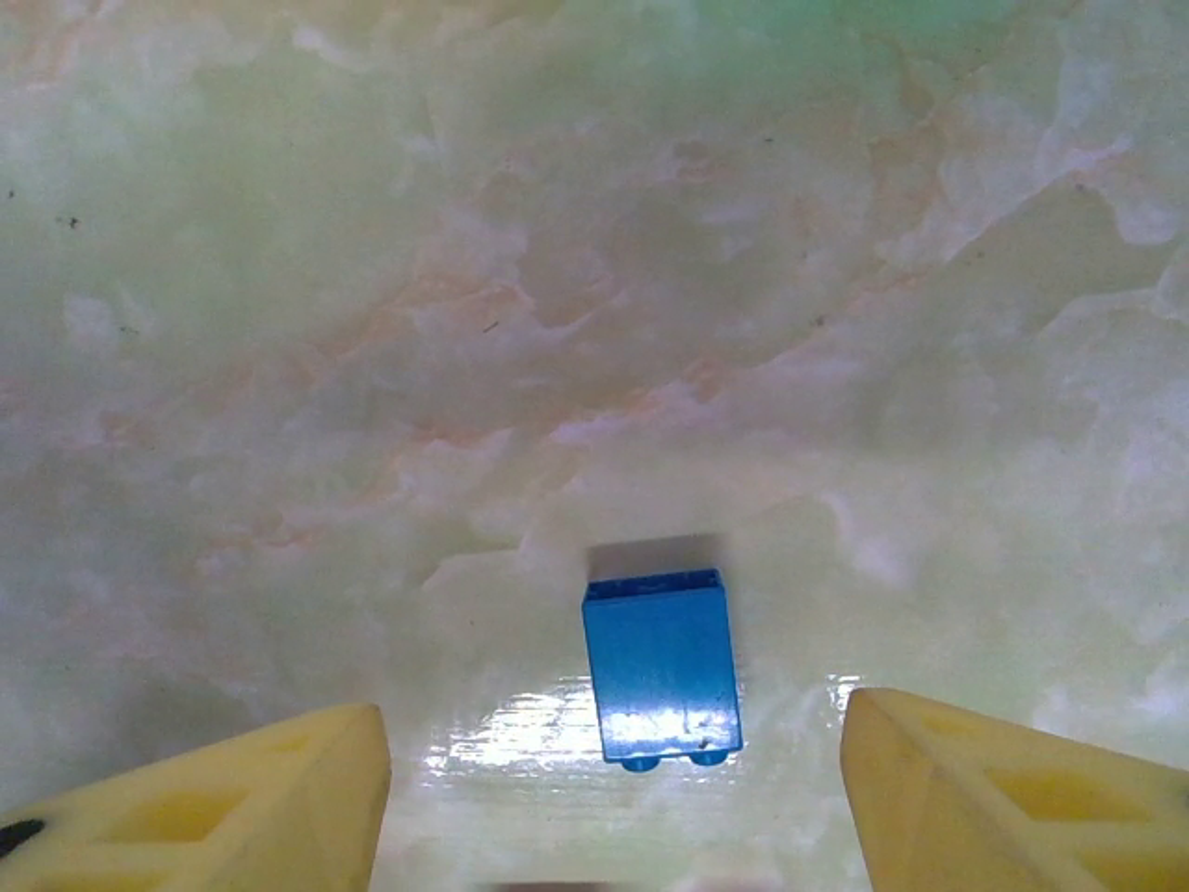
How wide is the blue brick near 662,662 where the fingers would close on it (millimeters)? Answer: approx. 32 millimeters
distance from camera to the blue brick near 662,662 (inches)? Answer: approx. 6.3 inches
